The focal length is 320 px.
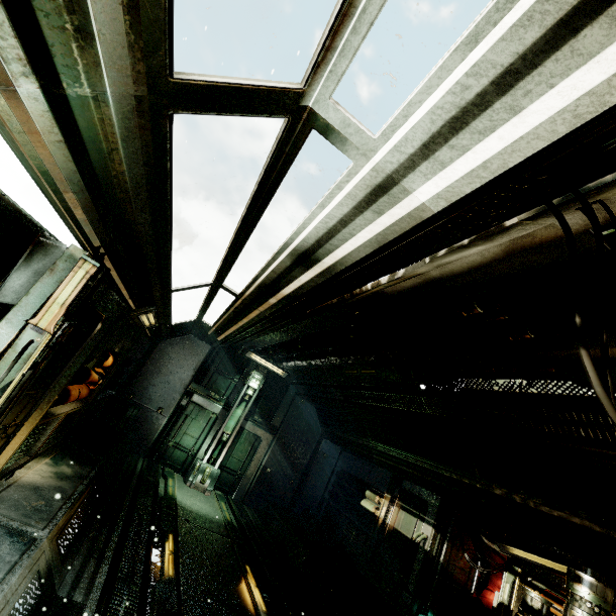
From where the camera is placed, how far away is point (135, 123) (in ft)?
4.79

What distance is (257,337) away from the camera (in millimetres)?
9546

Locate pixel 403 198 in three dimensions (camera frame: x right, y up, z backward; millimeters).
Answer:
(551, 632, -1875)

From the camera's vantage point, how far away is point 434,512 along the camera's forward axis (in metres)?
7.87

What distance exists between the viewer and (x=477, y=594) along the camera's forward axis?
760cm

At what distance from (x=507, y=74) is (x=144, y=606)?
20.0 feet

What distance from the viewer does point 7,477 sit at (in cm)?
437

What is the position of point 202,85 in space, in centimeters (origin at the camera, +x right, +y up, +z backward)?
(-44, 93, -136)

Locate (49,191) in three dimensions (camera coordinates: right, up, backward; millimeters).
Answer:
(-1417, 641, -1773)

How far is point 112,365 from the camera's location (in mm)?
6466

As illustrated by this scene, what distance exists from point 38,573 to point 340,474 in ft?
33.2

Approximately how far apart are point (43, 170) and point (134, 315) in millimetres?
4055

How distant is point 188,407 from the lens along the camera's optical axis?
35.7 feet

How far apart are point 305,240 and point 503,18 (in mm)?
1840

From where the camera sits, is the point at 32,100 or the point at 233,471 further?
the point at 233,471

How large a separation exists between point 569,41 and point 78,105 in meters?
1.76

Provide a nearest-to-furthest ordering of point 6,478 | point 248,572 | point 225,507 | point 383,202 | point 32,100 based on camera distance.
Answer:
1. point 32,100
2. point 383,202
3. point 6,478
4. point 248,572
5. point 225,507

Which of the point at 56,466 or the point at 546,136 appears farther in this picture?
the point at 56,466

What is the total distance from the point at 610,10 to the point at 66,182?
2.30m

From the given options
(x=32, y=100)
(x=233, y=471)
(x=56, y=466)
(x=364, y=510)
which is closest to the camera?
(x=32, y=100)

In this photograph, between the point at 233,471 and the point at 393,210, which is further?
the point at 233,471

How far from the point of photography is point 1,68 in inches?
42.4

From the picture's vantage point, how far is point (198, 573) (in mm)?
5473
